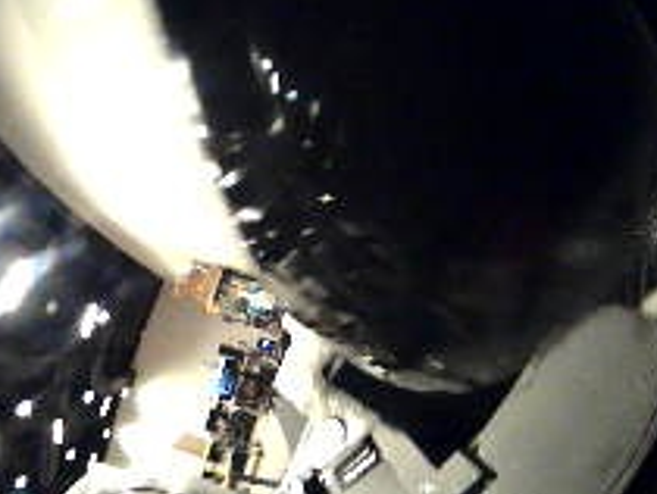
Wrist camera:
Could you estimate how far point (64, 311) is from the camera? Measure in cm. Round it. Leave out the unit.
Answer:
222
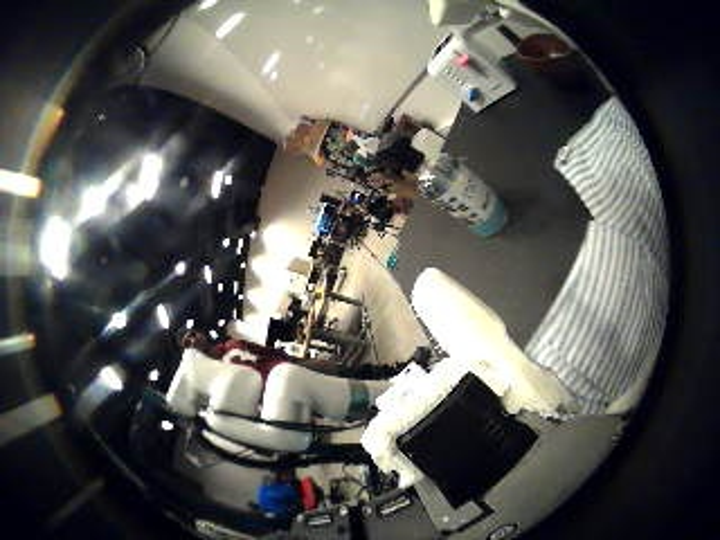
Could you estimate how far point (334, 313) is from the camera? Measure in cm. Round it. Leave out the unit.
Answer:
411
